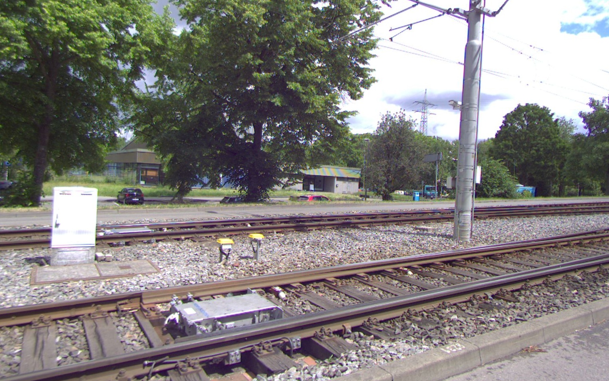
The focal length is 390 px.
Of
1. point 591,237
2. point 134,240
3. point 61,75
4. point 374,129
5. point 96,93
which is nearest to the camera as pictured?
point 134,240

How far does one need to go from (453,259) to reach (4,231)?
8.97 m

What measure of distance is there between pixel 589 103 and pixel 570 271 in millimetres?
49656

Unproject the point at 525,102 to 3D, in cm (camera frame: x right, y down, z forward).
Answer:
(3147, -1217, 5841)

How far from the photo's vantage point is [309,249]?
24.8 feet

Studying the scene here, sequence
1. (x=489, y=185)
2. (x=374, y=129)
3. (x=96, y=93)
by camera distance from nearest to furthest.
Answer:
(x=96, y=93)
(x=489, y=185)
(x=374, y=129)

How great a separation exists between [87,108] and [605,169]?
168ft

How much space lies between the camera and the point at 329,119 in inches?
916

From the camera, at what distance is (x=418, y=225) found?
11.3 metres

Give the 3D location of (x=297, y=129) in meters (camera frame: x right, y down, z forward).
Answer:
(-0.50, -3.73, 24.73)

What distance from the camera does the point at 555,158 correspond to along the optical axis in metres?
58.1

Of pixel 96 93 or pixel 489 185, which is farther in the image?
pixel 489 185

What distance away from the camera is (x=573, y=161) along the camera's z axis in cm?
4821

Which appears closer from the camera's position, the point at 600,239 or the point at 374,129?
the point at 600,239

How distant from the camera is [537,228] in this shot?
1194 centimetres

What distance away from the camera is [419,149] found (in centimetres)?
3244

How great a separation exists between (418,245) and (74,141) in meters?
14.1

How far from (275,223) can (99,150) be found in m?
15.0

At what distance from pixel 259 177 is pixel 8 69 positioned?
11161 mm

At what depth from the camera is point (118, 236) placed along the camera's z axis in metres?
7.84

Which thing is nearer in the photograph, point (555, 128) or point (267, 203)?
point (267, 203)

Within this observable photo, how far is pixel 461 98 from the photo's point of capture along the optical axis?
9950 millimetres

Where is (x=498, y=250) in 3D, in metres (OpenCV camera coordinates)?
(3.92, 1.18, 8.37)
